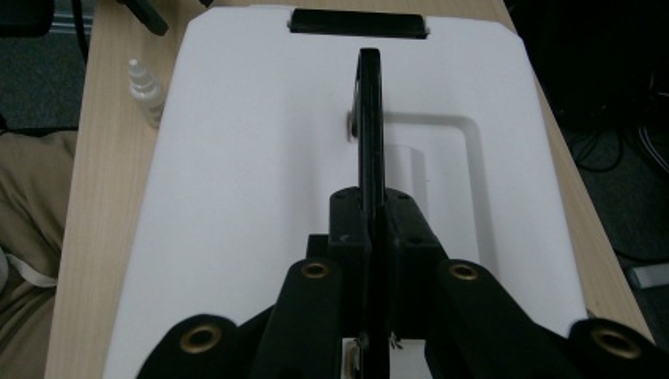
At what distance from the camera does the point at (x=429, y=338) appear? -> Approximately 7.4 cm.
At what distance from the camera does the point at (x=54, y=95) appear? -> Approximately 107.1 cm.
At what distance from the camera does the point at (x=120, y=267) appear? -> Approximately 31.8 cm.
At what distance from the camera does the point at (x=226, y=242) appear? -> Approximately 12.3 cm.
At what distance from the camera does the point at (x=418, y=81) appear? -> Approximately 16.6 cm.
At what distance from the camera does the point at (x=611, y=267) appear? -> Approximately 41.2 cm.
